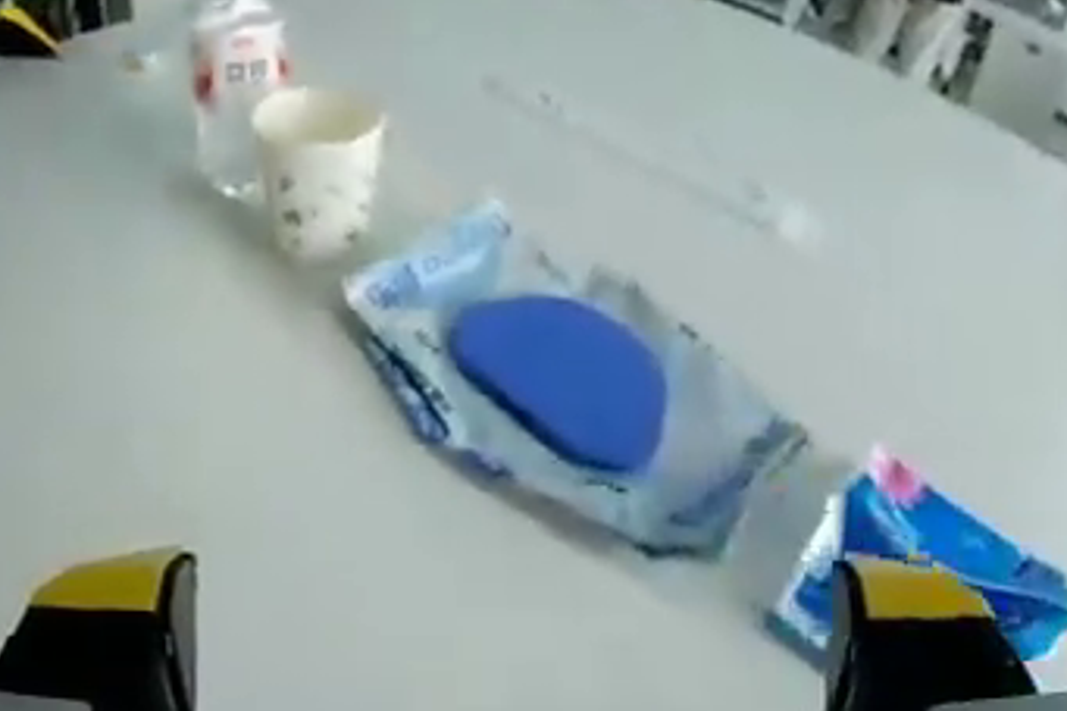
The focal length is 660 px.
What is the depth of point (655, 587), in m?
0.221
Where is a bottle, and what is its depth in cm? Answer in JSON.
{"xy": [239, 23], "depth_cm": 32.7}
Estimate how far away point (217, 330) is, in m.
0.304
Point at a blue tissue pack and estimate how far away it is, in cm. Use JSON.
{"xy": [474, 289], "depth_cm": 32.9}
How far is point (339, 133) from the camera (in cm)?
34.8
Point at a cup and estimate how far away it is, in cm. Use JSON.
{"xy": [326, 148], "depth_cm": 29.7}
